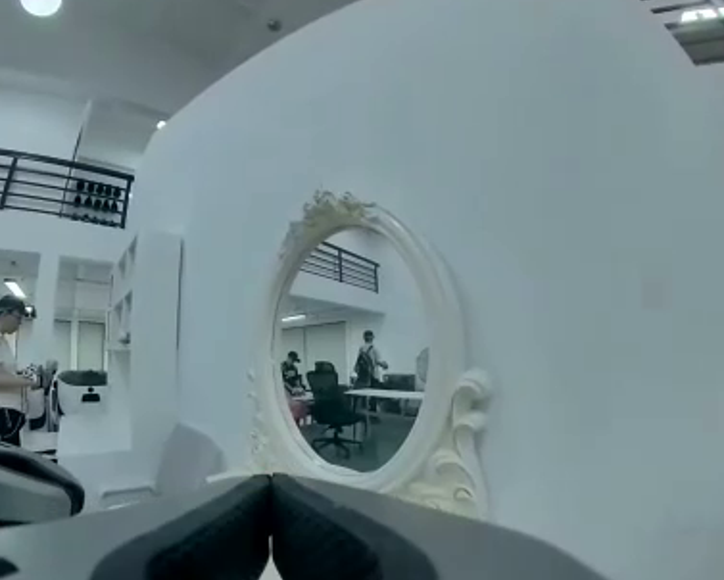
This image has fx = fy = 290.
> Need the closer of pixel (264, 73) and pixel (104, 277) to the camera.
I'd say pixel (264, 73).
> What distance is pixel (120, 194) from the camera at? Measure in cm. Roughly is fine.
294 centimetres or so.
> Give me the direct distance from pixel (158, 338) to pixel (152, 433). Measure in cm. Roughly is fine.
Estimated: 48 centimetres.
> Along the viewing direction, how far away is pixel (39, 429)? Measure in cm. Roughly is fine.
Approximately 120 centimetres.
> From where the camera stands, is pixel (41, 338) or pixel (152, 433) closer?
Pixel (152, 433) is the nearer one.
